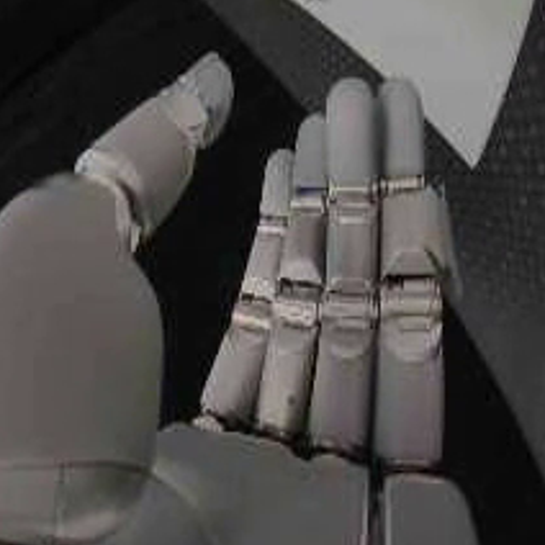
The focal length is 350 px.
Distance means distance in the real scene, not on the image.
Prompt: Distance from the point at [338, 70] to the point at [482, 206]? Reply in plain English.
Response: About 17.8 cm, straight-line.

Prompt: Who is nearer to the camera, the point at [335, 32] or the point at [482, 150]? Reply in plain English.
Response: It looks like the point at [482, 150] is nearer.

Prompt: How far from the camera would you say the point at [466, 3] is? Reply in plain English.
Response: It's 15.6 cm away.

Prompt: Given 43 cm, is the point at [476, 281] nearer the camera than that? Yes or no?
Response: Yes.

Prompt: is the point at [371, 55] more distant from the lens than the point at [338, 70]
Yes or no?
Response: No.

